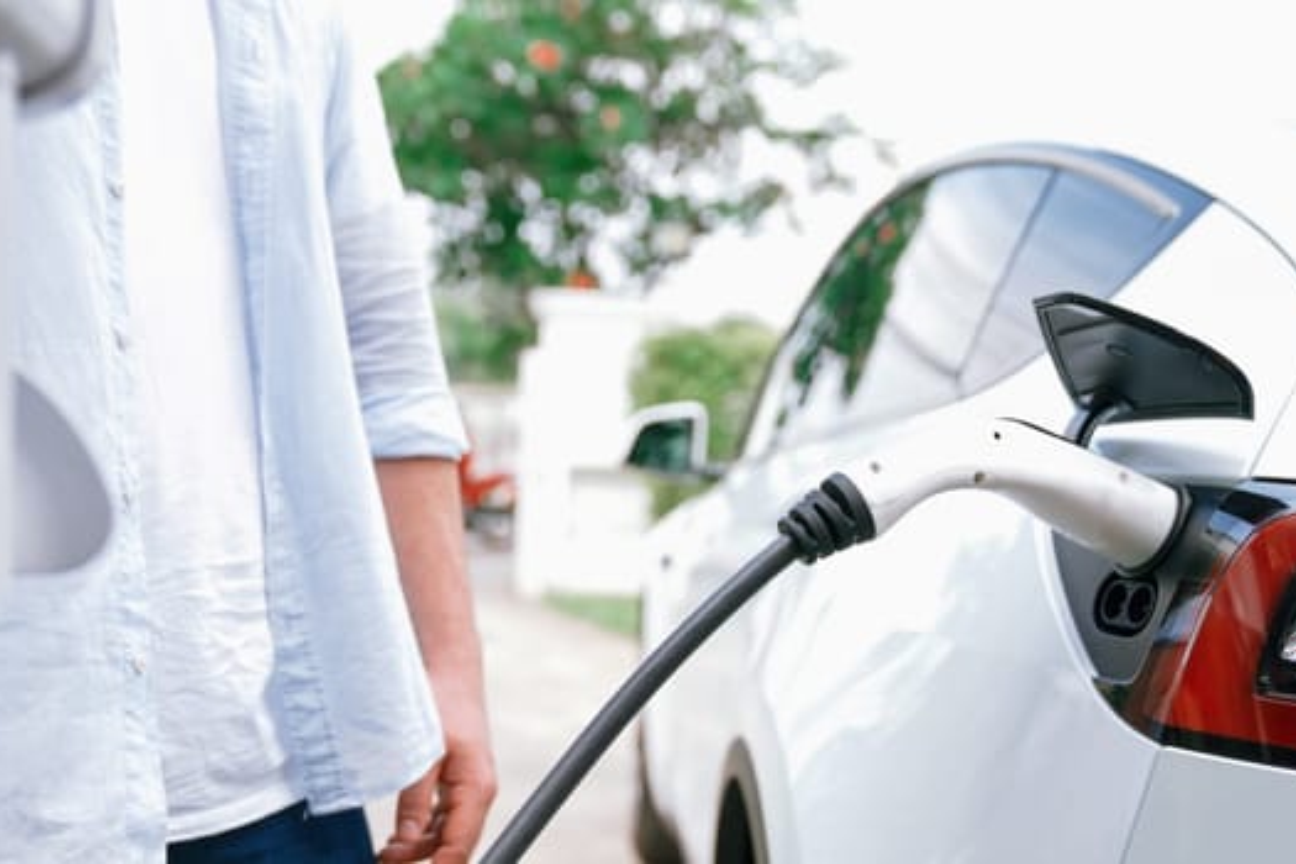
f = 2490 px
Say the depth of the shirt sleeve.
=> ~6.5 feet
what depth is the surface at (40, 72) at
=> ~5.6 feet
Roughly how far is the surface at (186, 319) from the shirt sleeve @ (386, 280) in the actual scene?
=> ~0.5 feet
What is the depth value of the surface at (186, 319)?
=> ~6.3 feet
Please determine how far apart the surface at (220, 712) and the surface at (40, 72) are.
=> ~1.7 feet
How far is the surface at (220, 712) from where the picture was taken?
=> ~6.3 feet
